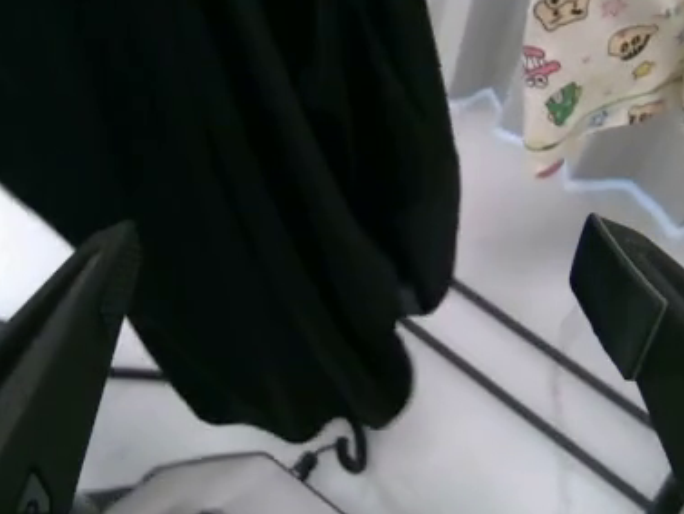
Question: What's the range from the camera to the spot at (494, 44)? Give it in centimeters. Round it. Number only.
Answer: 132

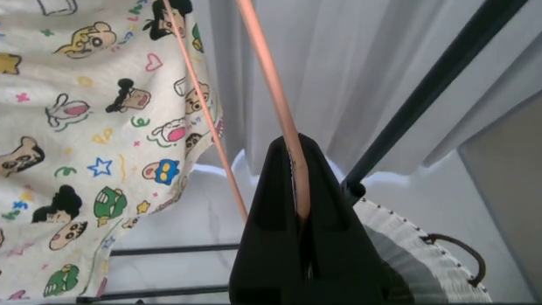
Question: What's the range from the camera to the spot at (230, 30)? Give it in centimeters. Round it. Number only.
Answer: 64

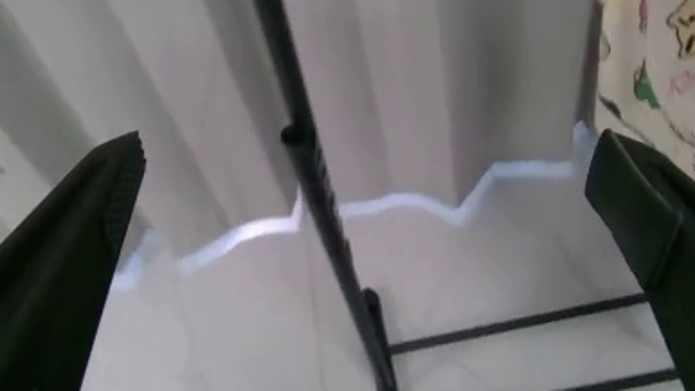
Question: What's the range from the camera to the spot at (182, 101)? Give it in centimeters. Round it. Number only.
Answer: 106

